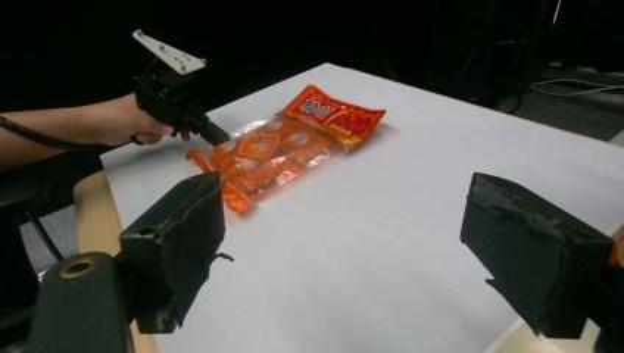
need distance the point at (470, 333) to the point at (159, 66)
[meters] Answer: Approximately 0.454 m.
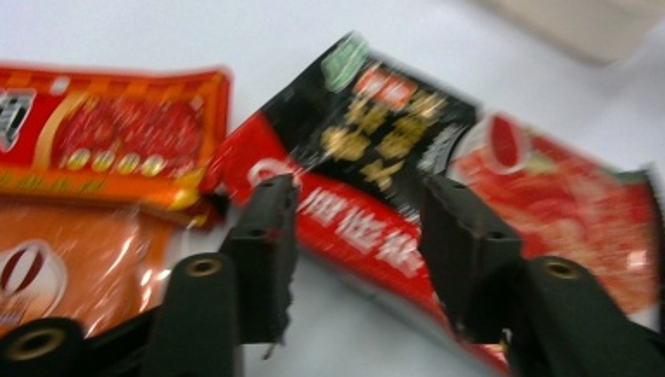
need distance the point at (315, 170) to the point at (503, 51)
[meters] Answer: Approximately 0.216 m.
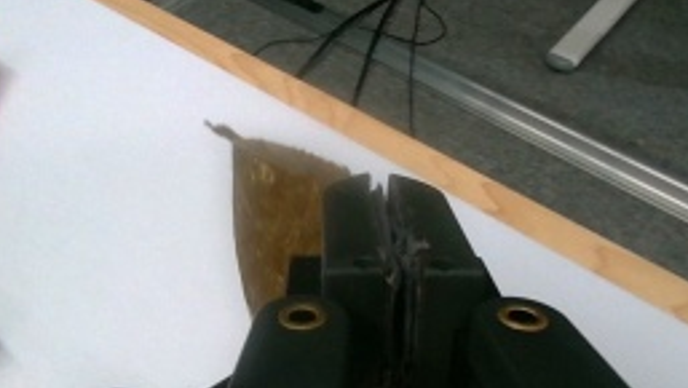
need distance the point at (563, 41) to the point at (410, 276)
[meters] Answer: Approximately 1.425 m.
